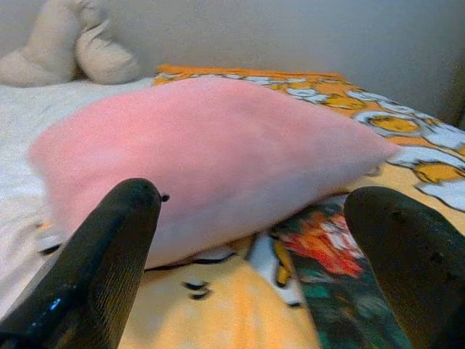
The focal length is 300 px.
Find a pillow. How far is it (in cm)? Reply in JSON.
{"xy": [241, 154], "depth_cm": 25.6}
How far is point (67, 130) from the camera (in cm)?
25.8
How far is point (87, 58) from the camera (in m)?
1.050
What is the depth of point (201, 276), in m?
0.250
